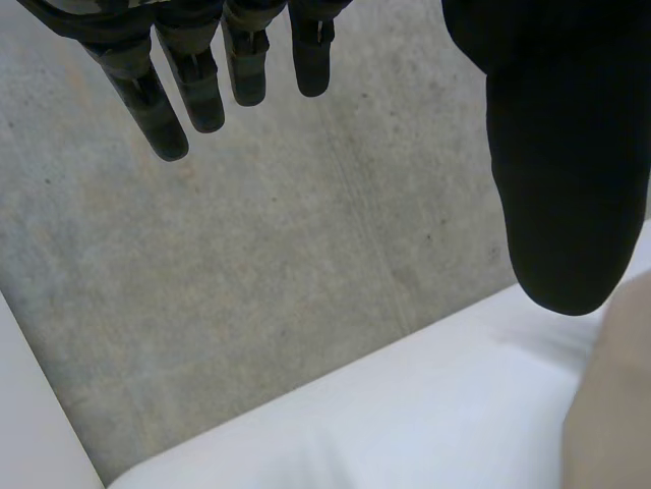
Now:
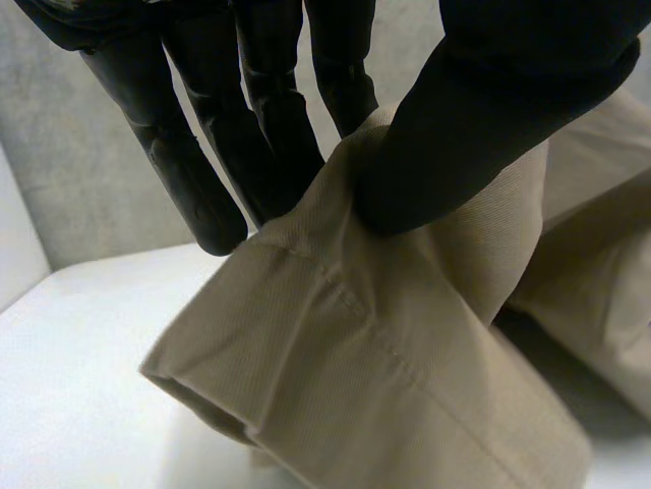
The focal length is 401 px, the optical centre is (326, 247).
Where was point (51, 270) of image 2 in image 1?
[104, 484]
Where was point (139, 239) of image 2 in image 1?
[188, 425]
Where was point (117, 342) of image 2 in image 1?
out of view
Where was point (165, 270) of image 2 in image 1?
[226, 462]
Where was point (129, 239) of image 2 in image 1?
[178, 428]
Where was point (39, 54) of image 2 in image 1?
[69, 274]
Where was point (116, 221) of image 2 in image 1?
[162, 413]
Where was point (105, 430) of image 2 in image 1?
out of view
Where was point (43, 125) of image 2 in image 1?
[79, 338]
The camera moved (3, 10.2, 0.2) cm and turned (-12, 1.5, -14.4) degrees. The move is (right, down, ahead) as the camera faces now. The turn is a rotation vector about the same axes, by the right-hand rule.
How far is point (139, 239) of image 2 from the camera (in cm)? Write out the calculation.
Same point in image 1: (188, 425)
Lens distortion: small
Corrected for the turn = (188, 425) rotated by (12, -1.5, 14.4) degrees = (157, 296)
Parallax in y = 296 - 239 = 57 px
Pixels from centre = 296 - 247 = 49 px
Depth = (focal length * move down - pixels from centre * move ahead) / parallax = (401 * 10.2 - 49 * 0.2) / 57 = (4090.2 - 9.8) / 57 = 4080.4 / 57 = 71.6 cm
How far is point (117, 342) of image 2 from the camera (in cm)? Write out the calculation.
Same point in image 1: out of view, so can't triangulate
Estimated depth: about 40.5 cm
